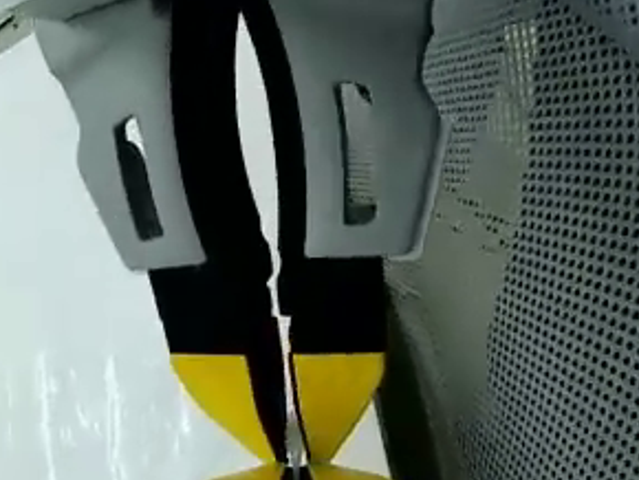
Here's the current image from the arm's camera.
When you look at this picture and think about how far things are from the camera, which would you say is nearer, point (258, 395) or point (124, 445)?

point (258, 395)

How far does the camera sit from point (91, 340)?

~0.256 metres

Depth of point (155, 203) from the viewer?

~0.095 metres

What depth would a depth sensor at the camera report for point (1, 29)?

~3.452 metres

How much distance separates the camera from point (307, 247)?

~0.095 metres

